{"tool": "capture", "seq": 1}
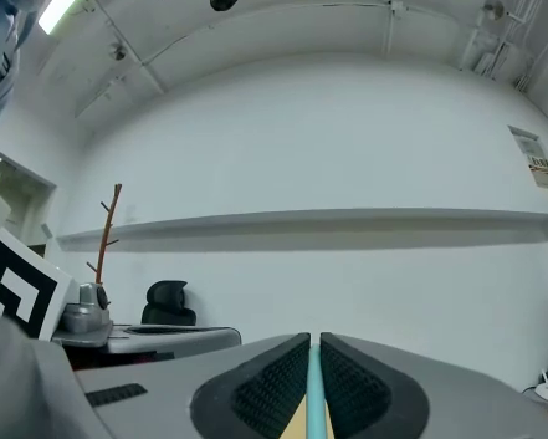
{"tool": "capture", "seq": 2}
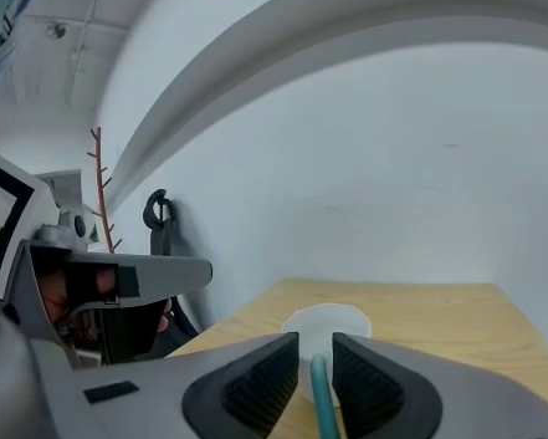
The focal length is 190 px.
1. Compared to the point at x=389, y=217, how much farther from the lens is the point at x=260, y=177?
With the point at x=389, y=217 set to zero depth, the point at x=260, y=177 sits at 218mm.
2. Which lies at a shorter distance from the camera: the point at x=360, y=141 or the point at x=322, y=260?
Between the point at x=360, y=141 and the point at x=322, y=260, the lens is nearest to the point at x=360, y=141.
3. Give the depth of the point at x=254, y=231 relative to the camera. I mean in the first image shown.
Along the camera's viewing axis, the point at x=254, y=231 is 1068mm out.
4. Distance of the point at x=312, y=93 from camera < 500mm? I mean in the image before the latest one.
no
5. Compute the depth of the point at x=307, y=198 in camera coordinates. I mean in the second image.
The camera is separated from the point at x=307, y=198 by 514mm.
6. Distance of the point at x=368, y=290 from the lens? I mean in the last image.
The z-distance from the camera to the point at x=368, y=290 is 397mm.
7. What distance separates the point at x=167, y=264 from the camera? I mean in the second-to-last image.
The camera sees the point at x=167, y=264 at a depth of 1169mm.
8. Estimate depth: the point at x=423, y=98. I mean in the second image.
Measured from the camera, the point at x=423, y=98 is 309mm away.
